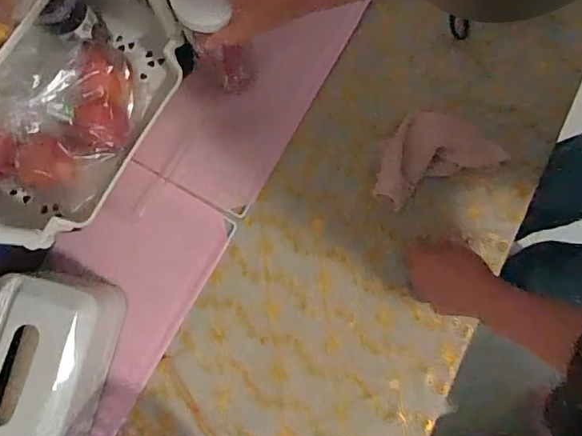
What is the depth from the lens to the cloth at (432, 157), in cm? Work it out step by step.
Edge pixels: (374, 193), (492, 141)
True span parallel to the image plane ≈ 17.0 cm
Apparent span = √((492 - 374)² + (193 - 141)²) = 129 px
Focal length ≈ 470 px
Depth = focal length × true span / apparent span = 470 × 17.0 / 129 = 61.9 cm
